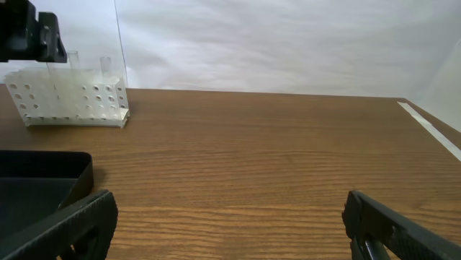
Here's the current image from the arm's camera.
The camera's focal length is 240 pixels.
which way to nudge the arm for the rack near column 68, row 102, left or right Left
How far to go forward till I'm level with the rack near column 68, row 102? 11.7 inches
